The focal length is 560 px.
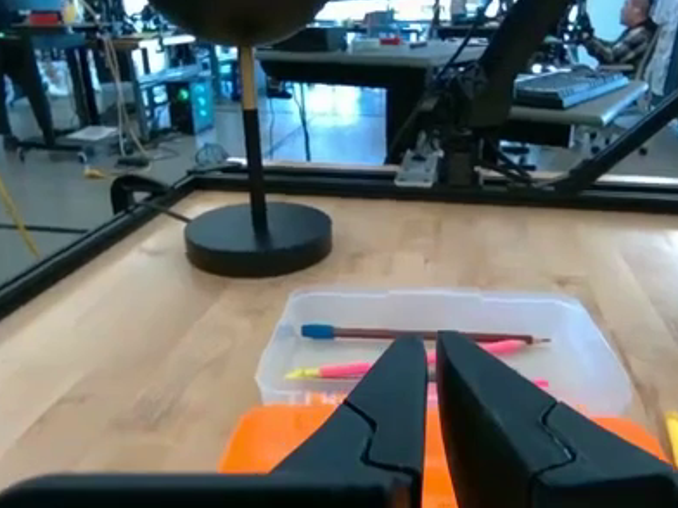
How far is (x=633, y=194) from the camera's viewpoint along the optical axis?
0.708m

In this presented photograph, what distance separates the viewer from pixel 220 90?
489.6 cm

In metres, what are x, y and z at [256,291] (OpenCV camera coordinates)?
(-0.075, 0.034, 0.521)

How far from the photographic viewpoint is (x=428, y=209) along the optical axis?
0.717 metres

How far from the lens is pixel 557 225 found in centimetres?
65.4

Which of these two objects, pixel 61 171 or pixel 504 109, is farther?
pixel 61 171

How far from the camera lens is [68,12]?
3938 millimetres

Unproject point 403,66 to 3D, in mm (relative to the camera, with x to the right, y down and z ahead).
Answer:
(136, -390, 1153)

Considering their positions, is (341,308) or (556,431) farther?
(341,308)

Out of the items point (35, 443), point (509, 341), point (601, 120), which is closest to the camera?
point (35, 443)

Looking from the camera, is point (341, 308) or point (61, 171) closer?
point (341, 308)

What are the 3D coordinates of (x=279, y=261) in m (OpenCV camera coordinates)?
(-0.057, 0.007, 0.546)

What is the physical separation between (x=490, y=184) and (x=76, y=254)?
0.512 meters

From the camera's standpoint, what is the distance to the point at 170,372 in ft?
1.334

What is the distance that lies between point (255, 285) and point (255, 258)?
0.028 meters

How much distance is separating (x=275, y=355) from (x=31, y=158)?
4.619 m

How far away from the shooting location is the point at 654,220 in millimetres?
665

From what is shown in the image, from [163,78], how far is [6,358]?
445.4cm

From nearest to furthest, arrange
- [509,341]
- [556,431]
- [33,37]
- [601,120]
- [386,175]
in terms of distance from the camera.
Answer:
1. [556,431]
2. [509,341]
3. [386,175]
4. [601,120]
5. [33,37]

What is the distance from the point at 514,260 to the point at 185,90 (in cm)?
458.4

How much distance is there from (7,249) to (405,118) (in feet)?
7.756

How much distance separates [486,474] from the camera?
7.5cm

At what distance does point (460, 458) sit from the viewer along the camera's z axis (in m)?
0.087
